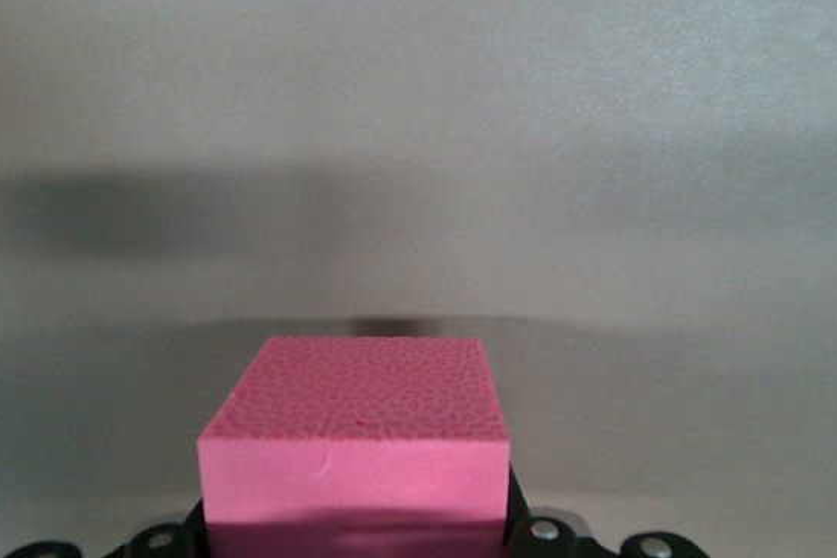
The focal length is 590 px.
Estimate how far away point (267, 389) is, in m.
0.125
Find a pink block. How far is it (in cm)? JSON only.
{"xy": [355, 452], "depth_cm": 10.5}
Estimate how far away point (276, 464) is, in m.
0.105
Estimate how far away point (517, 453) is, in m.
0.206
